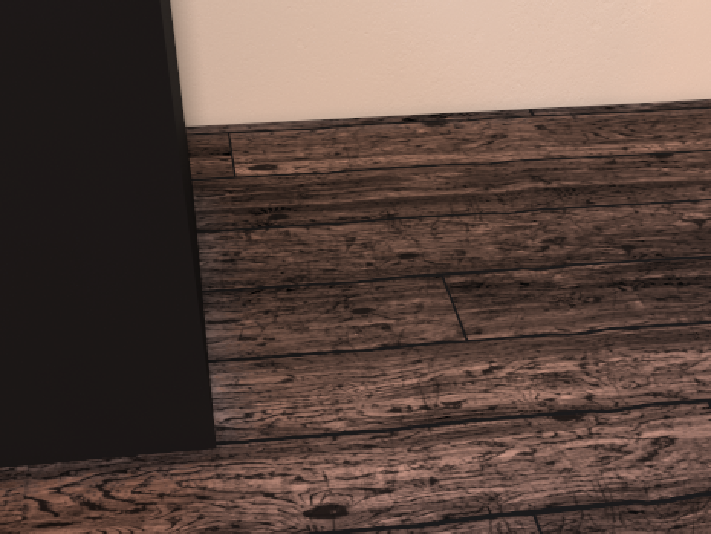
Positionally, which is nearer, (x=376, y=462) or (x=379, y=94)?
(x=376, y=462)

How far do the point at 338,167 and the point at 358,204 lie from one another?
0.52ft

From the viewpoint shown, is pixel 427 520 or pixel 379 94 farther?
pixel 379 94

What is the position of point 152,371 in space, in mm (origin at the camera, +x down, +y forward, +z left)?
(130, 1699, 251)

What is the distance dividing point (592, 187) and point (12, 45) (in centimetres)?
128

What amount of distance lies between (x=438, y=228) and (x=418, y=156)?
301mm

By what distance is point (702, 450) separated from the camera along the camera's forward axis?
1.75 metres

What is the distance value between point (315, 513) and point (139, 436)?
26 centimetres

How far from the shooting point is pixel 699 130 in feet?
8.84

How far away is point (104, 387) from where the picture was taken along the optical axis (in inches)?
67.1

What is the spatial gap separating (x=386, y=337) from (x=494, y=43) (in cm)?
91

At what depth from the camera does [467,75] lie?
275 cm

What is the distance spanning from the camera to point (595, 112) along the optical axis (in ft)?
9.13

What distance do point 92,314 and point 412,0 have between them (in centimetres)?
123

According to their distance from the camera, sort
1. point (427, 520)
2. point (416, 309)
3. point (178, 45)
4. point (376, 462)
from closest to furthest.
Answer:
point (427, 520) < point (376, 462) < point (416, 309) < point (178, 45)

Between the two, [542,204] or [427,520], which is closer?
[427,520]

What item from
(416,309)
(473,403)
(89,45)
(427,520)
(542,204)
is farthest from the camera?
(542,204)

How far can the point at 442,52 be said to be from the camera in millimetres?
2717

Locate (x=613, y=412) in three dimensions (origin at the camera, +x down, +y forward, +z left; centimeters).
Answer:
(20, 184, -35)

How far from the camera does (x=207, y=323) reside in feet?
6.77

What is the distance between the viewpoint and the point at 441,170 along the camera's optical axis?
100.0 inches

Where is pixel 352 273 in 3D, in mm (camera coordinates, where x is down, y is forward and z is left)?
(11, 2197, 4)

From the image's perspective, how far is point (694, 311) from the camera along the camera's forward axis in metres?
2.07
